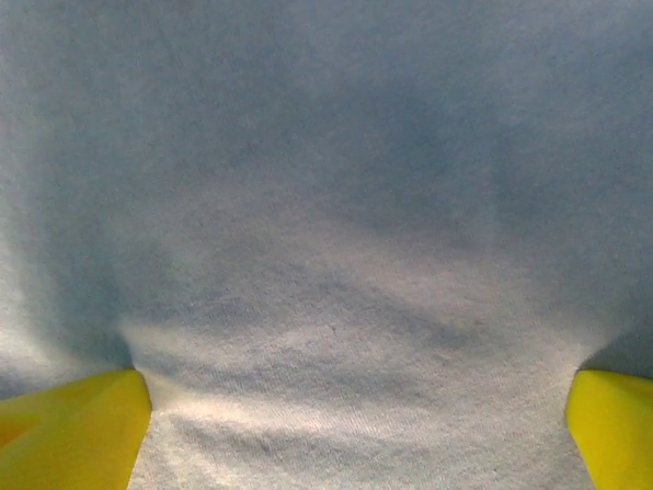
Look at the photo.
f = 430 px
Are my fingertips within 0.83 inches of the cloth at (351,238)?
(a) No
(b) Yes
a
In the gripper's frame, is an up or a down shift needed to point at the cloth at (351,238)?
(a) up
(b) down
a
